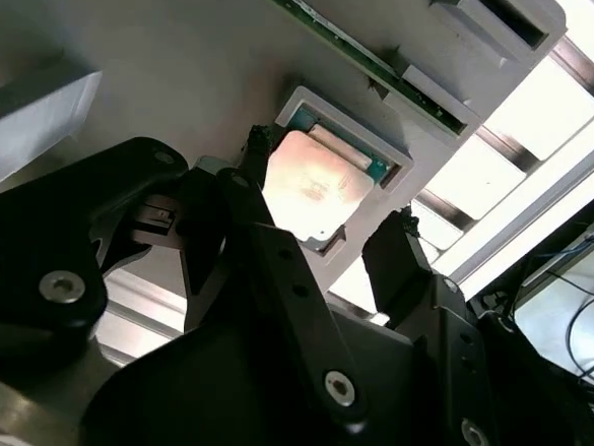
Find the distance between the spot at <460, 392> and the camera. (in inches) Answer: About 2.9 in
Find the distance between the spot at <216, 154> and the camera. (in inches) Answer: About 7.0 in
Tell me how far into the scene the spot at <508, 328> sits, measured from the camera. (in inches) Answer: About 4.3 in
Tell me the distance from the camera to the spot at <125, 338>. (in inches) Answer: About 10.0 in
